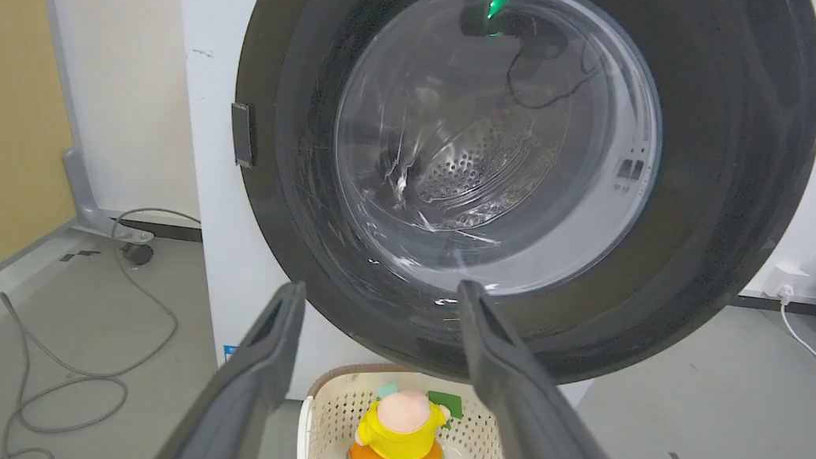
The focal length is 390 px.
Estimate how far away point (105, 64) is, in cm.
83.8
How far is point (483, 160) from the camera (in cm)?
48.6
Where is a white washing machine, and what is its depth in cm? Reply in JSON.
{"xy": [548, 146], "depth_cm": 47.1}
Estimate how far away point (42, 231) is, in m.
0.864
